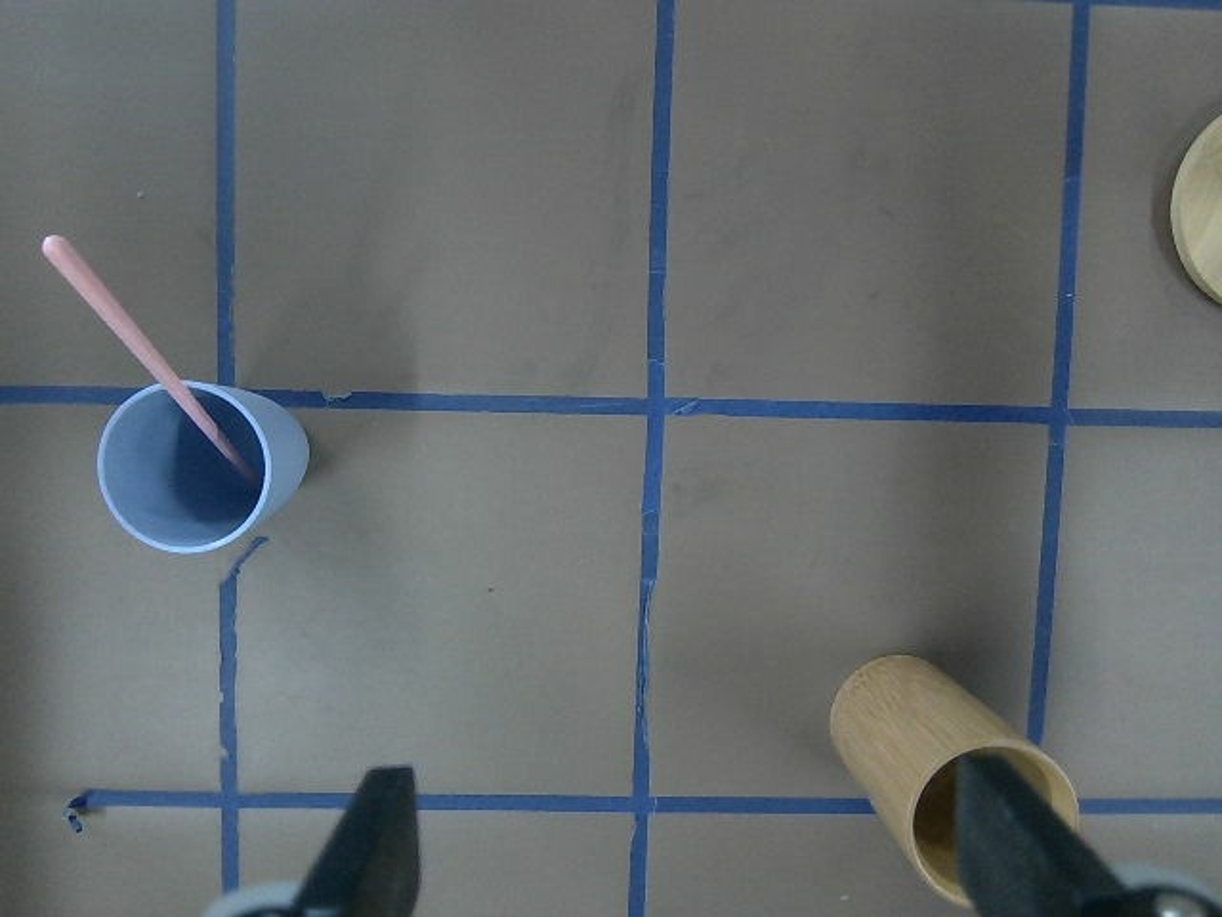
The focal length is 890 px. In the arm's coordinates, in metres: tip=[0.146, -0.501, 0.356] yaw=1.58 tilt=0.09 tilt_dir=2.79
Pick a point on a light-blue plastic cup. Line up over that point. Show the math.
Light-blue plastic cup: pixel (172, 488)
Spot straight below the gripper: (618, 542)
Gap right in the image ≈ -0.230 m
Gap up in the image ≈ 0.039 m
Image right, in the arm's axes = (cos(yaw), sin(yaw)) = (cos(1.58), sin(1.58)) = (-0.009, 1.000)
Image up, in the arm's axes = (-sin(yaw), cos(yaw)) = (-1.000, -0.009)
Move = gap right × image right + gap up × image up = -0.230 × (-0.009, 1.000) + 0.039 × (-1.000, -0.009) = (-0.037, -0.230) m
Goal = tip + move = (0.146, -0.501) + (-0.037, -0.230) = (0.109, -0.731) m
Length of the move = √((-0.037)² + (-0.230)²) = 0.233 m
Already lined up (within 0.02 m)? 0.233 ≥ 0.02, so no
